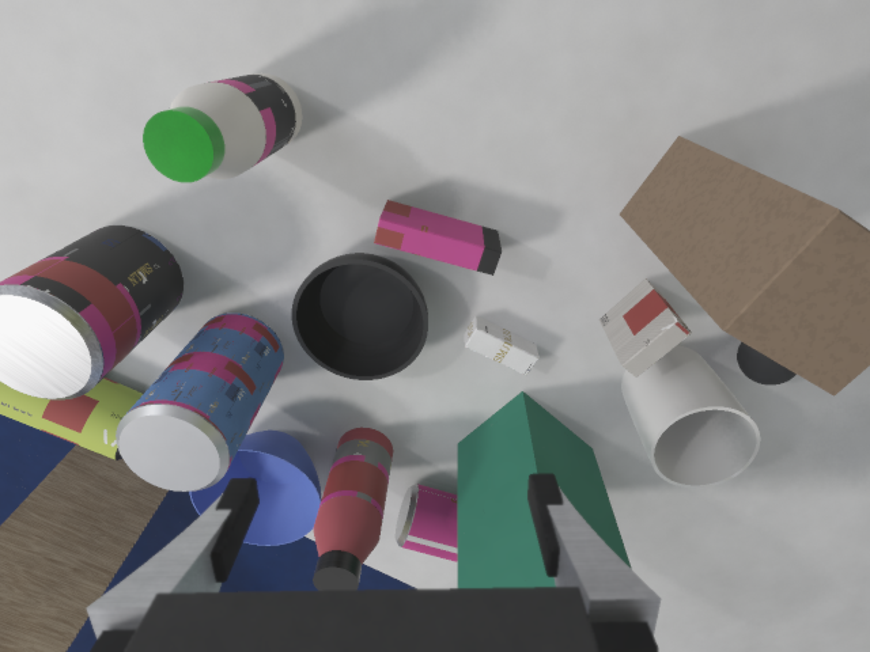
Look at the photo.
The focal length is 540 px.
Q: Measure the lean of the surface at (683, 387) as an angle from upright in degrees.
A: 1 degree
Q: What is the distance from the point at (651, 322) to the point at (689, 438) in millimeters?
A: 119 millimeters
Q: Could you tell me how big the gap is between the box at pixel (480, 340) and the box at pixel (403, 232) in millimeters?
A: 50 millimeters
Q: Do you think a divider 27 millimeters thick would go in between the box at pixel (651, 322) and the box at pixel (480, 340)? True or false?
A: True
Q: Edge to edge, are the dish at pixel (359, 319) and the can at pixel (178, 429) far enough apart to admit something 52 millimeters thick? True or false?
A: False
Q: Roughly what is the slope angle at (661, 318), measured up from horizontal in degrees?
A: 90 degrees
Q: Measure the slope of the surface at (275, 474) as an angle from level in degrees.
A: 0 degrees
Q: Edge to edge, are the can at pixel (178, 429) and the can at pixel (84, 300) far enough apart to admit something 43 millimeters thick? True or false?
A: False
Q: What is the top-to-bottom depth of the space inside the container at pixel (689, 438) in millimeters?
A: 71 millimeters
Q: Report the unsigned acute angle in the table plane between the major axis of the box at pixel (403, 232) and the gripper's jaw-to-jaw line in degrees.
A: 16 degrees
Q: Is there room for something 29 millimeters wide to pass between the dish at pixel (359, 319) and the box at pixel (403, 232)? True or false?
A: False
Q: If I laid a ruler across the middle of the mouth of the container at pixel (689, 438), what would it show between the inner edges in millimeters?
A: 64 millimeters
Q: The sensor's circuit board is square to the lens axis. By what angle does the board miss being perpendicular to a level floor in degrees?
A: 62 degrees
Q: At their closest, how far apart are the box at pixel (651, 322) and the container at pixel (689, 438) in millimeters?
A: 31 millimeters
